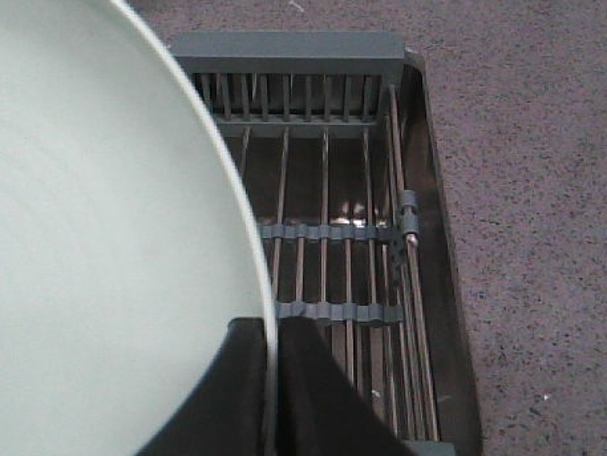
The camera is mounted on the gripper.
Going straight from the plate @ (x=24, y=237) to the drying rack @ (x=328, y=224) covers 34.1 cm.
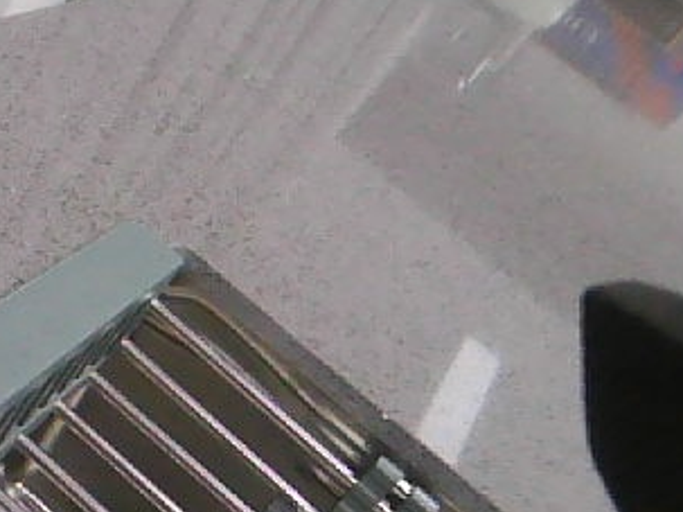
Going straight from point (x=436, y=226) to point (x=185, y=296) covers 30.4 cm.
